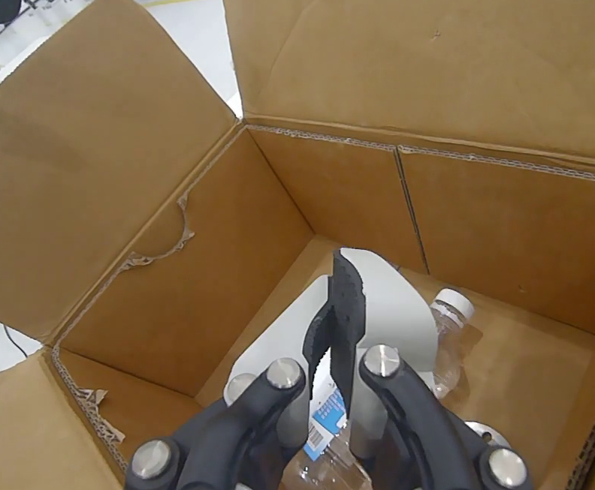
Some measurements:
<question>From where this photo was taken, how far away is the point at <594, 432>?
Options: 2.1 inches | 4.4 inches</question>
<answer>4.4 inches</answer>
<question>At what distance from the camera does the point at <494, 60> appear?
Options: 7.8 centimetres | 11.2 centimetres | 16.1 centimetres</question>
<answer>16.1 centimetres</answer>
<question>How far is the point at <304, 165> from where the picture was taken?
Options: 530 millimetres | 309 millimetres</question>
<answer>309 millimetres</answer>
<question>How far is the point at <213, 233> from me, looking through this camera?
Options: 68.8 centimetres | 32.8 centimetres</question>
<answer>32.8 centimetres</answer>
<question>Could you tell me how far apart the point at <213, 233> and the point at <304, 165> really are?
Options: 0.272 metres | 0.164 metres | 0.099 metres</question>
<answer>0.099 metres</answer>
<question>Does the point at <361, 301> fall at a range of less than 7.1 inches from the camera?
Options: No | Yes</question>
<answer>Yes</answer>
